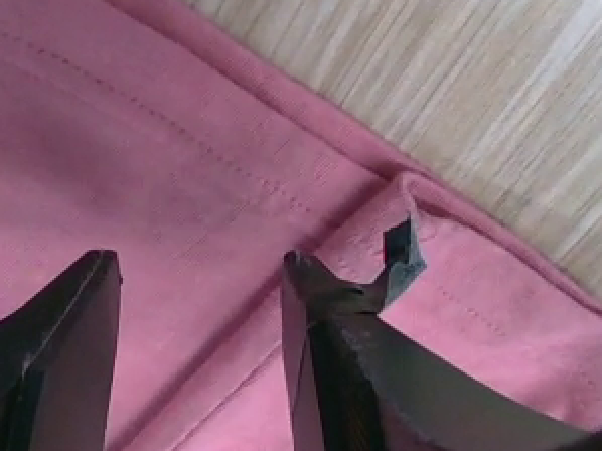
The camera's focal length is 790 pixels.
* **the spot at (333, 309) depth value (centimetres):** 11.6
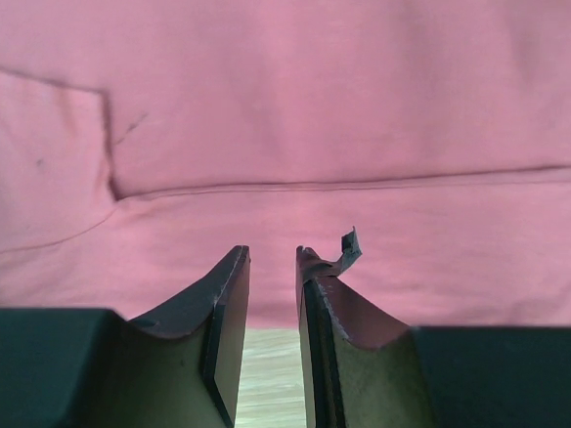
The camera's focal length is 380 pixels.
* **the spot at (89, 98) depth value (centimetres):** 31.9
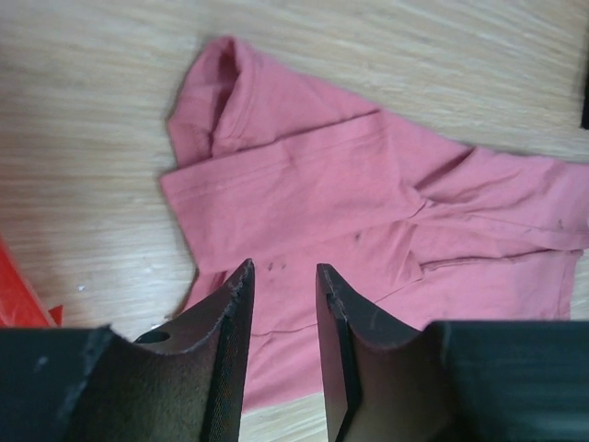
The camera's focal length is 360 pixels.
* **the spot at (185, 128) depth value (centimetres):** 24.4
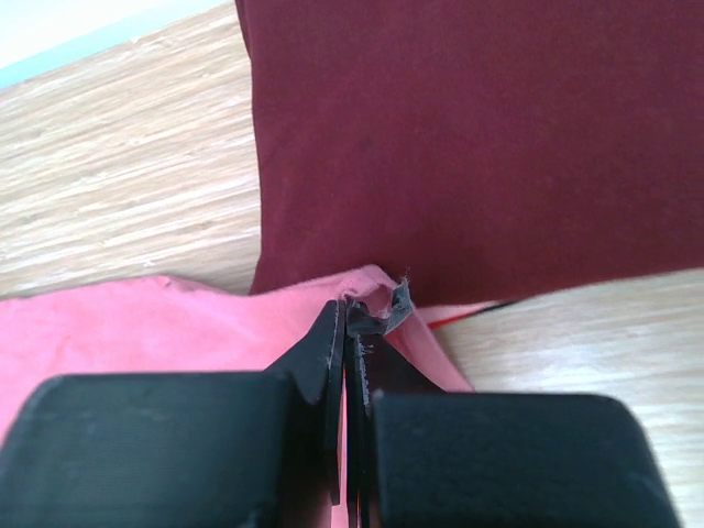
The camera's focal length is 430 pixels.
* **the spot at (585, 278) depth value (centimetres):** 14.2
